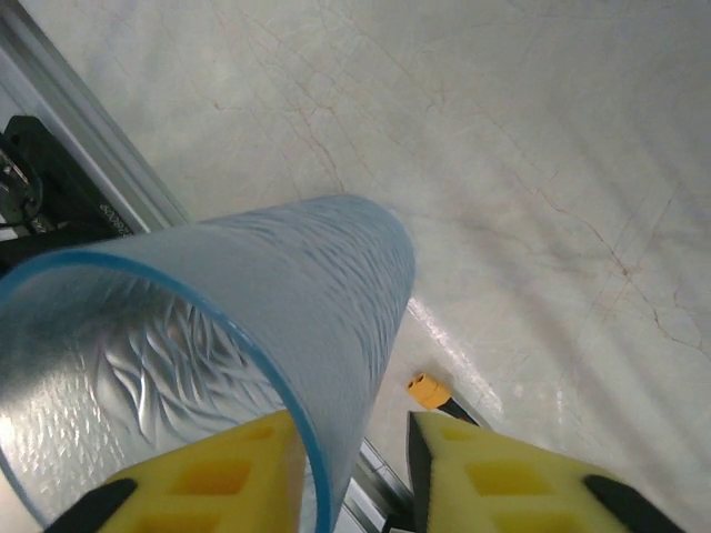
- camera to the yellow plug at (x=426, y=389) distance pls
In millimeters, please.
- around 208mm
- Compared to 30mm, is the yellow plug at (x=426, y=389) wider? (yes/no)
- no
